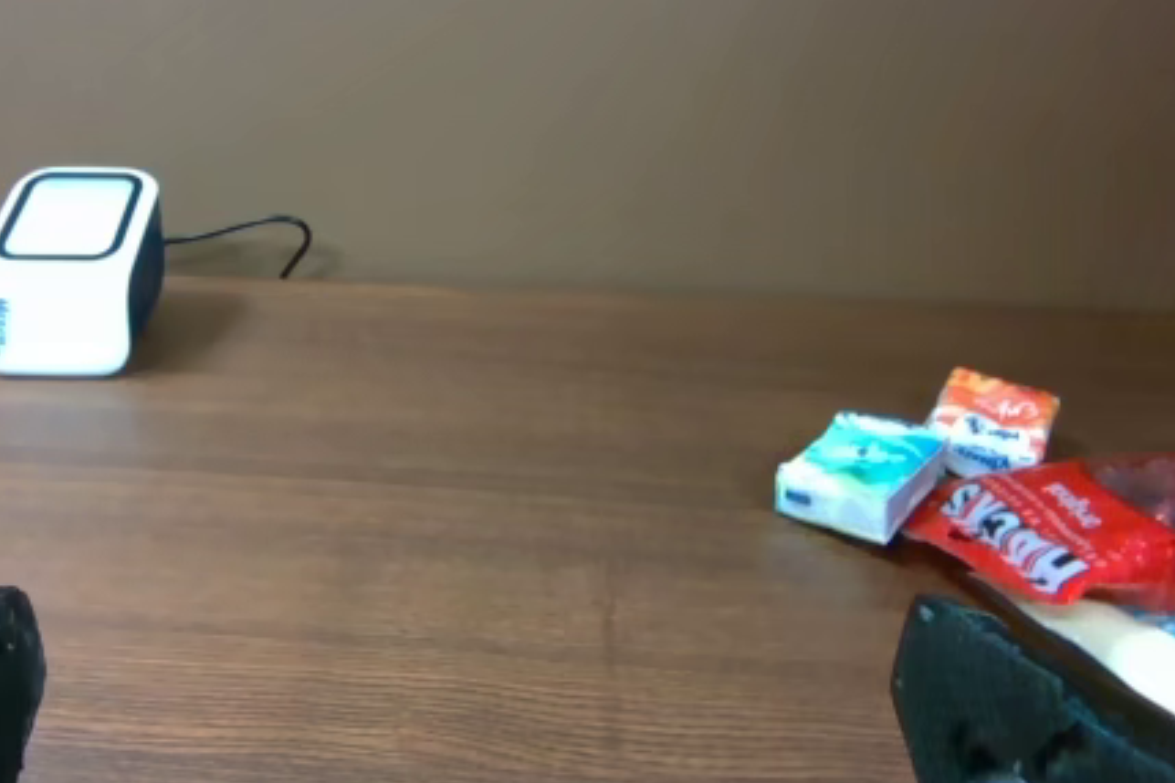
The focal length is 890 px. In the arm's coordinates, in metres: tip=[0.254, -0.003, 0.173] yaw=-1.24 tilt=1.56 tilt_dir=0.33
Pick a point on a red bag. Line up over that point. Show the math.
Red bag: pixel (1173, 532)
Spot straight below the gripper: below the image
Error right in the image ≈ 0.262 m
Error up in the image ≈ 0.186 m
Image right, in the arm's axes = (cos(yaw), sin(yaw)) = (cos(-1.24), sin(-1.24)) = (0.325, -0.946)
Image up, in the arm's axes = (-sin(yaw), cos(yaw)) = (0.946, 0.325)
Move = error right × image right + error up × image up = 0.262 × (0.325, -0.946) + 0.186 × (0.946, 0.325) = (0.261, -0.187) m
Target = tip + move = (0.254, -0.003) + (0.261, -0.187) = (0.515, -0.190) m
Length of the move = √(0.261² + (-0.187)²) = 0.321 m
Lined up already (within 0.02 m)? 0.321 ≥ 0.02, so no
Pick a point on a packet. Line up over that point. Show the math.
Packet: pixel (990, 417)
Spot straight below the gripper: below the image
Error right in the image ≈ 0.271 m
Error up in the image ≈ 0.316 m
Image right, in the arm's axes = (cos(yaw), sin(yaw)) = (cos(-1.24), sin(-1.24)) = (0.325, -0.946)
Image up, in the arm's axes = (-sin(yaw), cos(yaw)) = (0.946, 0.325)
Move = error right × image right + error up × image up = 0.271 × (0.325, -0.946) + 0.316 × (0.946, 0.325) = (0.387, -0.154) m
Target = tip + move = (0.254, -0.003) + (0.387, -0.154) = (0.641, -0.157) m
Length of the move = √(0.387² + (-0.154)²) = 0.417 m
Lined up already (within 0.02 m)? 0.417 ≥ 0.02, so no
